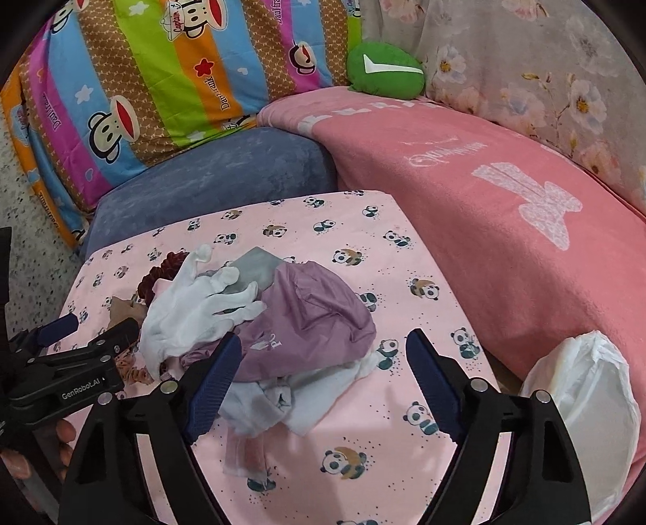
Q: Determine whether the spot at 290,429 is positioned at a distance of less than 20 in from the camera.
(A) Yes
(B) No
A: A
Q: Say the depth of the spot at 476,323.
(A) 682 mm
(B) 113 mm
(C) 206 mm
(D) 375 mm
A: D
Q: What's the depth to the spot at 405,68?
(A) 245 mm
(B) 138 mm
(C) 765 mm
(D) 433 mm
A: C
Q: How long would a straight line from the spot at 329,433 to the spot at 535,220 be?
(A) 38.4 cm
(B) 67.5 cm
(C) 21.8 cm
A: A
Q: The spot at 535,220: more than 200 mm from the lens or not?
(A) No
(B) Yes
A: B
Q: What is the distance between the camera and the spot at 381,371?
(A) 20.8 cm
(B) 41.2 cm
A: A
